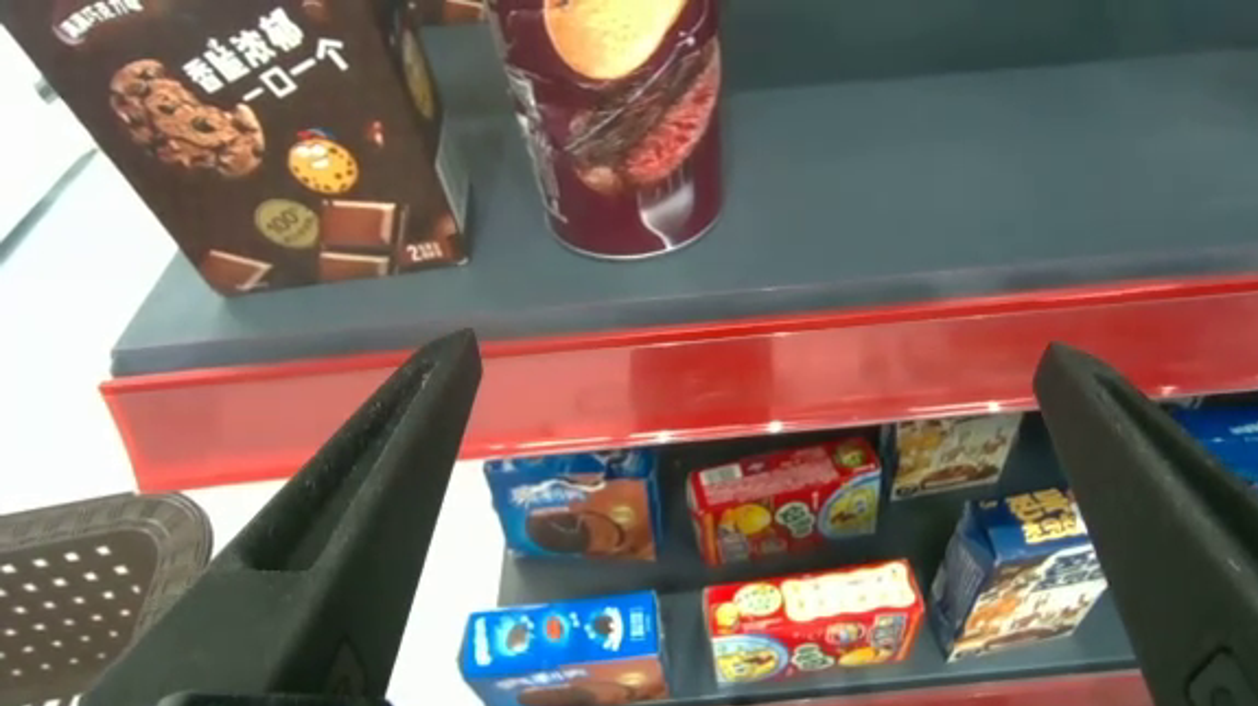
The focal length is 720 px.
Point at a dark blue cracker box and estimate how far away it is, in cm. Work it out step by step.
Pixel: (561, 656)
Opposite edges: (463, 670), (658, 648)
Size in pixels = sqrt((658 - 463)**2 + (670 - 648)**2) = 196 px
Actual size ~ 13.4 cm
Distance = focal length * actual size / size in pixels = 720 * 13.4 / 196 = 49.2 cm
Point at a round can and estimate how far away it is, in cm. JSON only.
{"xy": [609, 57], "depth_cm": 19.8}
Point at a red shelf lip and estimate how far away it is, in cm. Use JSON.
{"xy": [672, 383], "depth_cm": 23.8}
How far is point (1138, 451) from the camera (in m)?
0.097
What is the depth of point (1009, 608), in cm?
50.7
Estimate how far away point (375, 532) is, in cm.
8.9
